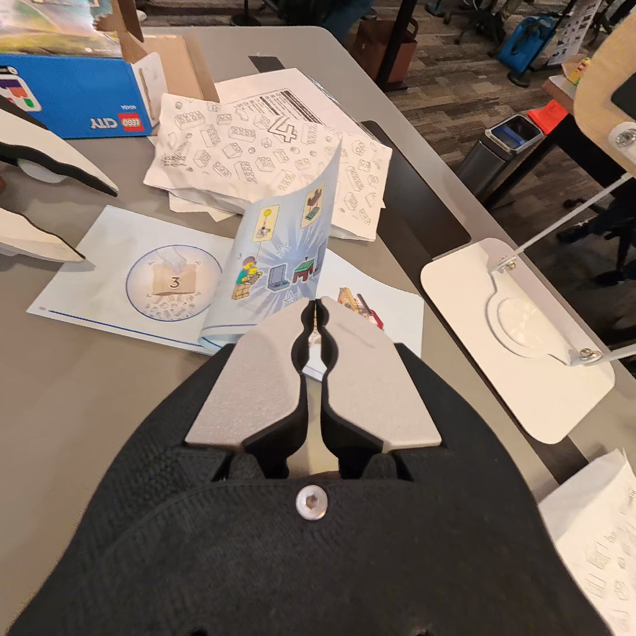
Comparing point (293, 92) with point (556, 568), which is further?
point (293, 92)

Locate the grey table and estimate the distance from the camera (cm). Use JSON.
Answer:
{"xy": [69, 396], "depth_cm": 20.7}

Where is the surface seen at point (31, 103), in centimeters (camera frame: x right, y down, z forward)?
(-28.0, -21.0, 26.1)

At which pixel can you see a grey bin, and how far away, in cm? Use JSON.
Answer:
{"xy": [495, 155], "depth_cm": 144.7}

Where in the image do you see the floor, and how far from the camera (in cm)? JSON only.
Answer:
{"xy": [447, 79], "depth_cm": 239.3}

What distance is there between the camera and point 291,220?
0.19 metres

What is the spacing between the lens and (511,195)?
6.166 feet

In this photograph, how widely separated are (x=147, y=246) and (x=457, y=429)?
0.988ft

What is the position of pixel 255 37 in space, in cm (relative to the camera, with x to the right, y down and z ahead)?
(-10.7, -47.9, 45.6)

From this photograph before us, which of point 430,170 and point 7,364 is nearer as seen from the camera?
point 7,364

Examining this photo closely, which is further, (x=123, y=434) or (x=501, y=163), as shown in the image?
(x=501, y=163)

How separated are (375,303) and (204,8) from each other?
306.3 centimetres

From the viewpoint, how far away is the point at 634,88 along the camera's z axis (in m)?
0.21

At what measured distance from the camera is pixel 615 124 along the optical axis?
223mm

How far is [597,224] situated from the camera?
1.57 meters

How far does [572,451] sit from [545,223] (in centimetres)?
216.3

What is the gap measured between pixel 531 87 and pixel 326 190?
3.99 metres

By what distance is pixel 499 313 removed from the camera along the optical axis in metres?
0.31

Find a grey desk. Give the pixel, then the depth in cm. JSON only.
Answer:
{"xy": [341, 54], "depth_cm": 49.1}

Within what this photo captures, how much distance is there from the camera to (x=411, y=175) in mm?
395

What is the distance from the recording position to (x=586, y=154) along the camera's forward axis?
1.08 metres

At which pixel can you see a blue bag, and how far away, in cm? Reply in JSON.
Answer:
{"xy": [526, 44], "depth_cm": 257.5}

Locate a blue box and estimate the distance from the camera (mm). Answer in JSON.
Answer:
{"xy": [69, 93], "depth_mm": 264}
